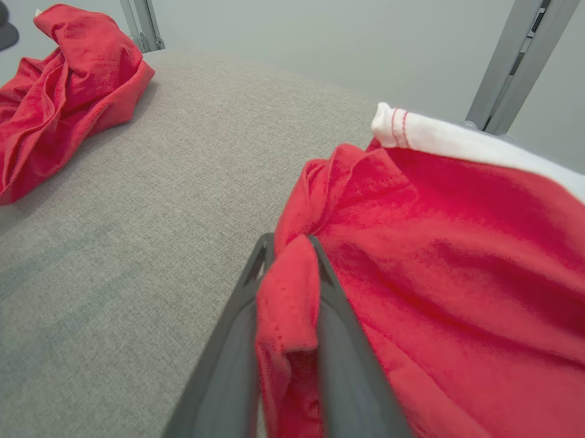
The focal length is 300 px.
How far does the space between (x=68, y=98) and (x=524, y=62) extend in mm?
627

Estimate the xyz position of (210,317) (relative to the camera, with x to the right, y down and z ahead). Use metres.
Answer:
(-0.045, 0.055, 0.165)

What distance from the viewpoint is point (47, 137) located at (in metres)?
0.233

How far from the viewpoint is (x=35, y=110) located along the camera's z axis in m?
0.272

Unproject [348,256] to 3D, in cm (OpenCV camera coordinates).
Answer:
(2.1, 1.4, 11.2)

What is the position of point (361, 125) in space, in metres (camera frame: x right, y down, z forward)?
(0.069, -0.094, 0.304)

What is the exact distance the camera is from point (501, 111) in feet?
1.755

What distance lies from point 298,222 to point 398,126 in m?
0.065

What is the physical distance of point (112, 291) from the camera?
177 millimetres

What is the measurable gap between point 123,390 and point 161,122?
248 millimetres

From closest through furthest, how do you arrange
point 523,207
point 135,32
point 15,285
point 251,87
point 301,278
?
1. point 301,278
2. point 523,207
3. point 15,285
4. point 251,87
5. point 135,32

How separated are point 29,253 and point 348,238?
22.3cm

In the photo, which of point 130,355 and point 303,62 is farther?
point 303,62

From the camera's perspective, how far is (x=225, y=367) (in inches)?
2.31

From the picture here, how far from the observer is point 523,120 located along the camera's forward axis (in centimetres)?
52.2

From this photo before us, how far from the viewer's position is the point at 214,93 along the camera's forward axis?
1.137 feet

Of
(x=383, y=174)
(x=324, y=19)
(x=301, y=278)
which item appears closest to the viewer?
(x=301, y=278)

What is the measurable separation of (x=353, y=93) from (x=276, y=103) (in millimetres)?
103

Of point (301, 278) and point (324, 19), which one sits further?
point (324, 19)

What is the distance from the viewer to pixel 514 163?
10.9 cm

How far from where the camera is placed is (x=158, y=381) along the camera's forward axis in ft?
0.477

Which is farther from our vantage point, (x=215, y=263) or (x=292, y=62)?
(x=292, y=62)

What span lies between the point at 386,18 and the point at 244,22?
37.2 cm
